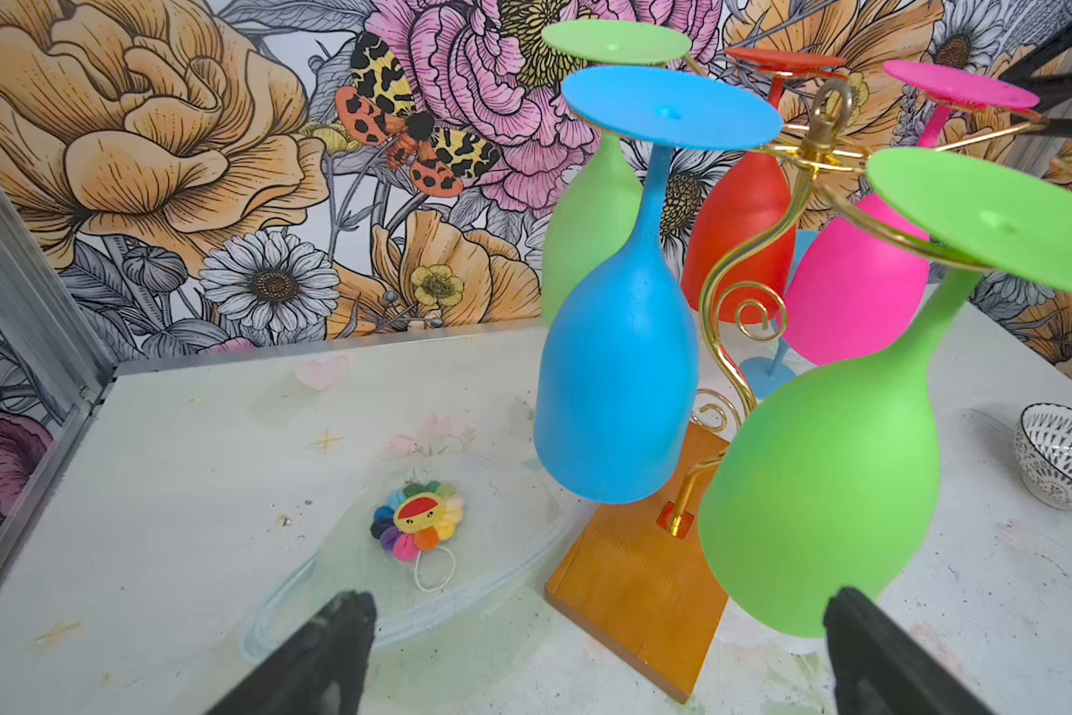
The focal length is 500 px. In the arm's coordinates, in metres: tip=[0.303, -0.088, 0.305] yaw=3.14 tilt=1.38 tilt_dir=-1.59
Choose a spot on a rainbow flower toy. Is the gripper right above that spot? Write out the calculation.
Rainbow flower toy: pixel (416, 518)
Where the gripper would land: below the image
Error right in the image ≈ -0.118 m
Error up in the image ≈ 0.193 m
Image right, in the arm's axes = (cos(yaw), sin(yaw)) = (cos(3.14), sin(3.14)) = (-1.000, 0.002)
Image up, in the arm's axes = (-sin(yaw), cos(yaw)) = (-0.002, -1.000)
Move = error right × image right + error up × image up = -0.118 × (-1.000, 0.002) + 0.193 × (-0.002, -1.000) = (0.118, -0.193) m
Goal = tip + move = (0.303, -0.088) + (0.118, -0.193) = (0.421, -0.281) m
Distance to move = √(0.118² + (-0.193)²) = 0.226 m
Lined up (within 0.02 m)? 0.226 ≥ 0.02, so no
